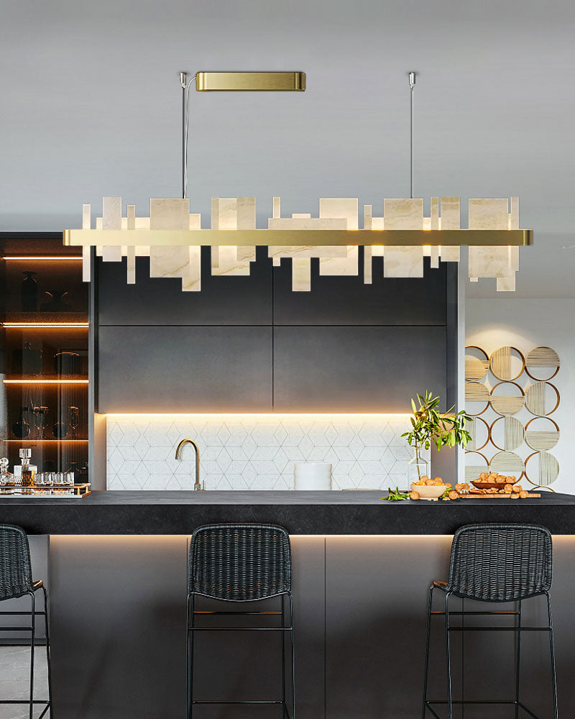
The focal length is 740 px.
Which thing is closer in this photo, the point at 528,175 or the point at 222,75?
the point at 222,75

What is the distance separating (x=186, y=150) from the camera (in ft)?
11.0

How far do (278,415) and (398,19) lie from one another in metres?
3.47

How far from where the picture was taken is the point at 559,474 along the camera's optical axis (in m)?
7.62

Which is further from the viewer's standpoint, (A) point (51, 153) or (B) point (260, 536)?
(A) point (51, 153)

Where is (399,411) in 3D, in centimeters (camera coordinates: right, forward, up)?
(79, 520, -37)

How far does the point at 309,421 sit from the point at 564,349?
3.57m

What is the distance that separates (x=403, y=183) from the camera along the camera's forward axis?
405 cm

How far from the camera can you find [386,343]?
5.20 meters

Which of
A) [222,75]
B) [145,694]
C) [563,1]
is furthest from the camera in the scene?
[145,694]

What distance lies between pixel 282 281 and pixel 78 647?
2.78m

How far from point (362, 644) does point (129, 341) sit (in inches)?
107

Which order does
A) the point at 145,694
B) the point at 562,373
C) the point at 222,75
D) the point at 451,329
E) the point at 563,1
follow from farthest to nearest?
the point at 562,373 → the point at 451,329 → the point at 145,694 → the point at 222,75 → the point at 563,1

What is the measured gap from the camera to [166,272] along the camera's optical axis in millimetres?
2729

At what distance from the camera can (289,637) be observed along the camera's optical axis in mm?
3326

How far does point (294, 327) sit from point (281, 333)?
99mm

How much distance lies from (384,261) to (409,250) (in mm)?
97

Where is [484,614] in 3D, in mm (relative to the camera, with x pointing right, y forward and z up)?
(880, 3299, -1136)

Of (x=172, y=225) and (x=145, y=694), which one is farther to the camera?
(x=145, y=694)

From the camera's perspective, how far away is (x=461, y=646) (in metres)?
3.33

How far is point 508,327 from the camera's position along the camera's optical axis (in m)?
7.68

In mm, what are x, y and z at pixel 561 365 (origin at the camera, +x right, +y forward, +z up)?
(2846, 7680, -63)

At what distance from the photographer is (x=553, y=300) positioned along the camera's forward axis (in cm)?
772
